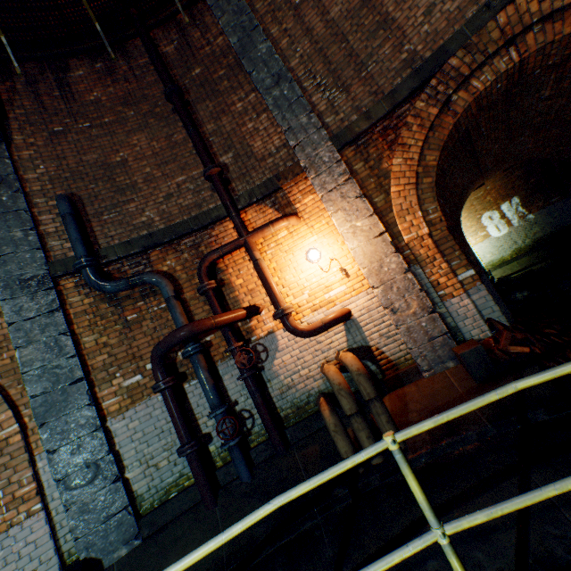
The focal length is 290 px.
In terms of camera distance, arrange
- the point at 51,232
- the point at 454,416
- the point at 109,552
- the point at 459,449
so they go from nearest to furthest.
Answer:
the point at 454,416, the point at 459,449, the point at 109,552, the point at 51,232

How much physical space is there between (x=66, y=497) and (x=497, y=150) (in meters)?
14.0

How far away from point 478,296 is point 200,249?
4914 millimetres

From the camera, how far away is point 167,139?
6.03m

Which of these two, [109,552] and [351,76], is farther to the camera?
[351,76]

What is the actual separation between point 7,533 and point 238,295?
4291mm

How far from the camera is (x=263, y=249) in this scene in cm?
550

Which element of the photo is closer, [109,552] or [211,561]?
[211,561]

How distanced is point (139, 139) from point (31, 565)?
6.94 metres

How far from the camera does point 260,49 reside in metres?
5.75

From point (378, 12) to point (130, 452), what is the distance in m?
8.35

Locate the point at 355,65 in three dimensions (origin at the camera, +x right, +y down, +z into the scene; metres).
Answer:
(1.29, -4.04, 5.24)

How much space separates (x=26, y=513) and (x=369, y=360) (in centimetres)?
518

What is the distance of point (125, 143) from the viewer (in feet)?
19.5

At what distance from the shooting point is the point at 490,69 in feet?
13.9

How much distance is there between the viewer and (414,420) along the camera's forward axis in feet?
13.3

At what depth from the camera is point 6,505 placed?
3.57m

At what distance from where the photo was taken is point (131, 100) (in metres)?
6.23

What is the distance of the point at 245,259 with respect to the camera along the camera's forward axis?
5.50 metres

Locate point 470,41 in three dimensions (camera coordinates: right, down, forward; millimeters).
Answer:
(2736, -3606, 4219)

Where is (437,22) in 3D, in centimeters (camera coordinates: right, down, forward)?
(242, -417, 454)

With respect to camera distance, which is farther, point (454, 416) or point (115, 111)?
point (115, 111)

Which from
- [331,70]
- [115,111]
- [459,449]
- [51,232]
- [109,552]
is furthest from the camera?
[115,111]
